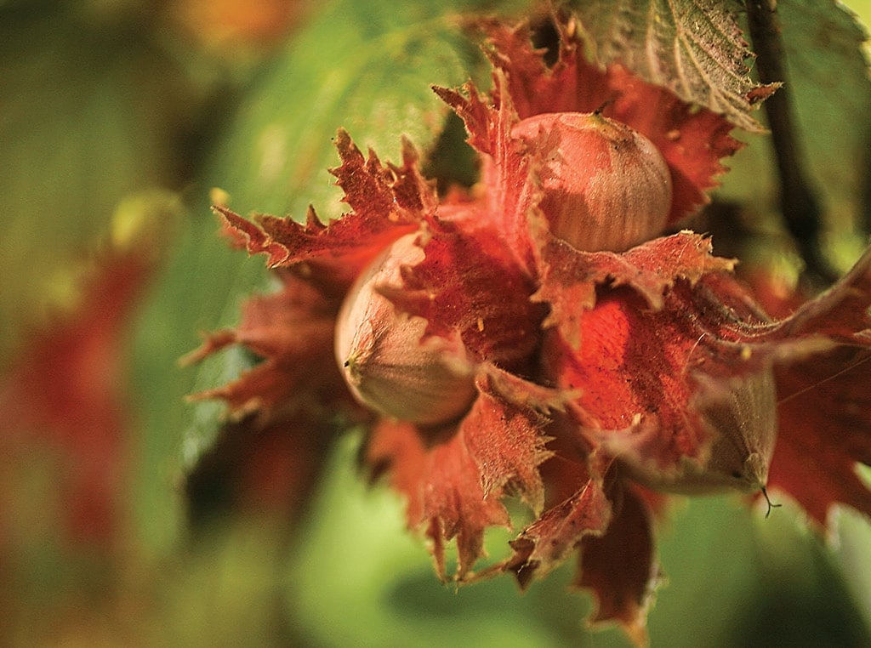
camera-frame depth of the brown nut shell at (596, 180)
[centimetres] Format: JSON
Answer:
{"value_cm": 12.2}
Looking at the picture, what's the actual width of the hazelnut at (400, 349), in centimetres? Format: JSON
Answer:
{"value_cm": 1.6}
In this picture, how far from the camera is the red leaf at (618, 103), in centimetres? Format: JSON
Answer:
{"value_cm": 13.1}
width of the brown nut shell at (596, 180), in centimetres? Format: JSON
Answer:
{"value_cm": 1.6}
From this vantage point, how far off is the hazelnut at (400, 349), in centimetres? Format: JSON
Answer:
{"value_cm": 12.5}
